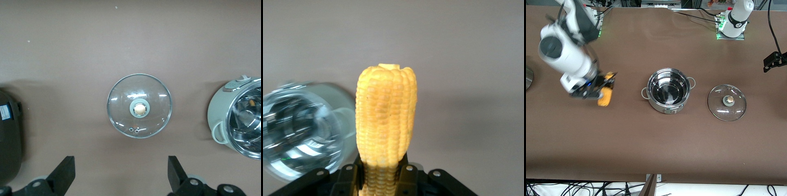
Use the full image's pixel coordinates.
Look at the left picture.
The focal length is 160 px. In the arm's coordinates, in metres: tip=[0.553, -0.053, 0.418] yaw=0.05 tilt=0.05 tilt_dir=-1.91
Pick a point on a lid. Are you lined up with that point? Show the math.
Lid: at (122, 102)
Where the gripper would land: (131, 102)
Error right in the image ≈ -0.030 m
Error up in the image ≈ -0.003 m
Image right, in the arm's axes = (cos(yaw), sin(yaw)) = (cos(0.05), sin(0.05)) = (0.999, 0.050)
Image up, in the arm's axes = (-sin(yaw), cos(yaw)) = (-0.050, 0.999)
Move = error right × image right + error up × image up = -0.030 × (0.999, 0.050) + (-0.003) × (-0.050, 0.999) = (-0.030, -0.004) m
New position = tip + move = (0.553, -0.053) + (-0.030, -0.004) = (0.523, -0.057) m
Distance to move = √((-0.030)² + (-0.004)²) = 0.030 m
Lined up (within 0.02 m)? 0.030 ≥ 0.02, so no
